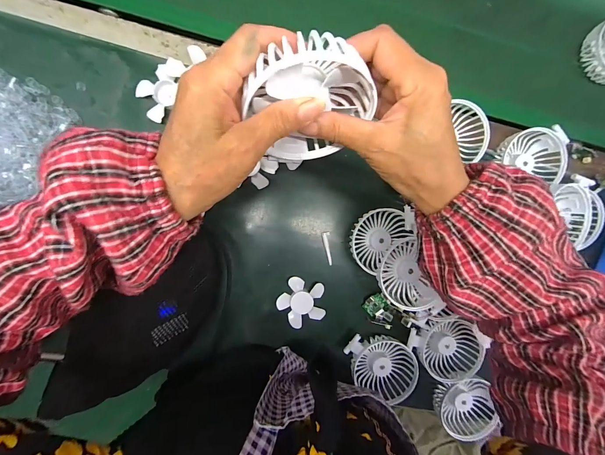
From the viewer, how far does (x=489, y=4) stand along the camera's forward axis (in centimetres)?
39.6

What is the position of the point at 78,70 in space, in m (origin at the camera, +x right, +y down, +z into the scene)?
(-0.270, -0.189, 0.334)

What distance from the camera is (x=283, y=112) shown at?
0.175 m

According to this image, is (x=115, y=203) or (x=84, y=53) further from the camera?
(x=84, y=53)

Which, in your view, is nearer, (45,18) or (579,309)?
(579,309)

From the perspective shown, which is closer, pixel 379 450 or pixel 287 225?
pixel 379 450

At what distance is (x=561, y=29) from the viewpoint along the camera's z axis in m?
0.391

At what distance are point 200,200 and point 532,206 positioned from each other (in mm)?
208

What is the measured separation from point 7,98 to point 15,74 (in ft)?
0.103

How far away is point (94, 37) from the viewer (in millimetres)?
338

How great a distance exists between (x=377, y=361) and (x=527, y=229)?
0.934 ft

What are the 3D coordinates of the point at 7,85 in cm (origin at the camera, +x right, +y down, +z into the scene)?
(-34.8, -16.7, 32.6)

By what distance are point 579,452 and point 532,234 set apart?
148 mm

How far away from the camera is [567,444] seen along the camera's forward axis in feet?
0.611

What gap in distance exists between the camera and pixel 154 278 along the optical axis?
0.182m

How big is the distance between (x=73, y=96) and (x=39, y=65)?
0.160ft

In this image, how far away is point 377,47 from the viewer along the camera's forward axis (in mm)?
170

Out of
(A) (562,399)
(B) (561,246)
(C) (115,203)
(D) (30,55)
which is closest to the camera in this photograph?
(C) (115,203)

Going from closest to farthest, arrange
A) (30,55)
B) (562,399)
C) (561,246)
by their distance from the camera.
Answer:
(562,399) < (561,246) < (30,55)

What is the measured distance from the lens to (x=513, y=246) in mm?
179

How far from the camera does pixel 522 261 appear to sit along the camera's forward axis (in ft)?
0.665

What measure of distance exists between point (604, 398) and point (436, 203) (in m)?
0.172

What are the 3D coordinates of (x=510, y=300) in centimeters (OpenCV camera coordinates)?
(15.8, 5.5, 21.0)
